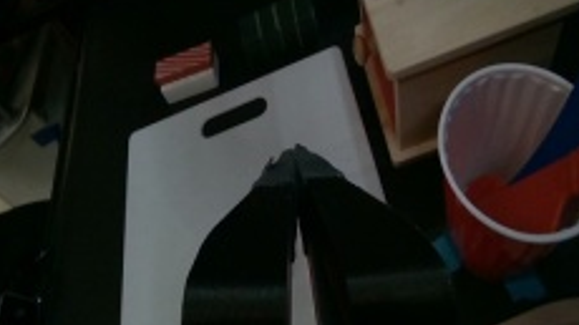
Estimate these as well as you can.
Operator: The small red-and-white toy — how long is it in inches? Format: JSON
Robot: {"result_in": 2.9}
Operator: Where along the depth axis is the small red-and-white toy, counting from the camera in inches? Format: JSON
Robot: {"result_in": 18.6}
